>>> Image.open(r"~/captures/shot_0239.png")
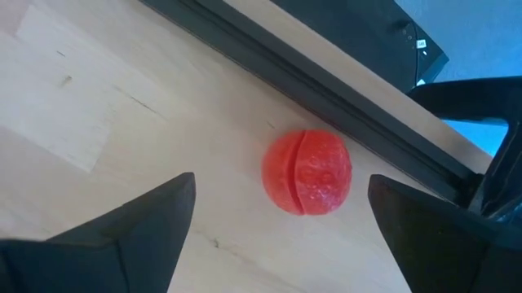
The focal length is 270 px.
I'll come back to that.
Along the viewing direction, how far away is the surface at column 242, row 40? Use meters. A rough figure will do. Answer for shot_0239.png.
0.12 m

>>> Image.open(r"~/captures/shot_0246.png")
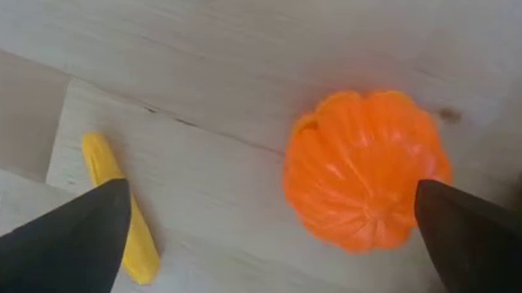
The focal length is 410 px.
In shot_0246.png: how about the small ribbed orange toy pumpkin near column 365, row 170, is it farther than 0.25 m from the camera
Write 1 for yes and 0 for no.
0

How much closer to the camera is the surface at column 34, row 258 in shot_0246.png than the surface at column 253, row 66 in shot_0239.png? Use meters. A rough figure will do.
0.07 m

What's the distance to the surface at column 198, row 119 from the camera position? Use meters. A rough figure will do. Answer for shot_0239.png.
0.14 m

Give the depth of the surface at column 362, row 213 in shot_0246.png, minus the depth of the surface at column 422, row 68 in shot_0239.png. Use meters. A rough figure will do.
-0.36 m

